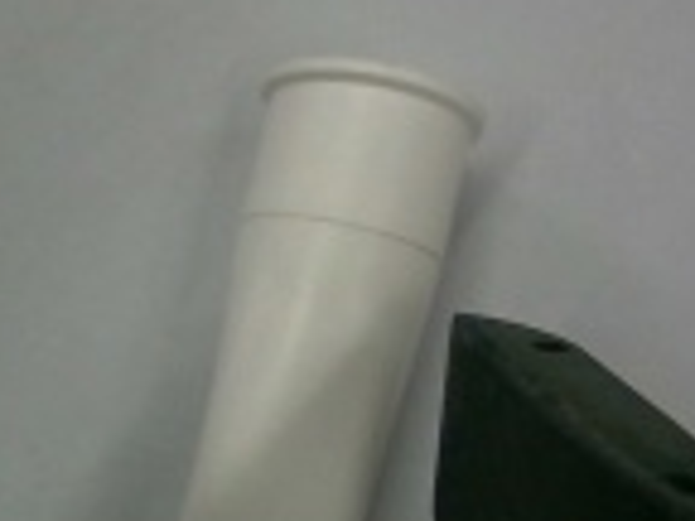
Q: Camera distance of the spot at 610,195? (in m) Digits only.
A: 0.147
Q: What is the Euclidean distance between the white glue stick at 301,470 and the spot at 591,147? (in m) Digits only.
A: 0.059
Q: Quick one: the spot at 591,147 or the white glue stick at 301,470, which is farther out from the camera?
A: spot at 591,147
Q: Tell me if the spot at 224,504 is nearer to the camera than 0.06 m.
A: No
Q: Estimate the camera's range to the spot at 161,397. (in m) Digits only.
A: 0.140
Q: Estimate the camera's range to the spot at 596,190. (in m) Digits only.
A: 0.147
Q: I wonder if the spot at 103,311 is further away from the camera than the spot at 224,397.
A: Yes
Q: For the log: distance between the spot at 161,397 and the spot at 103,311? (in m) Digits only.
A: 0.015
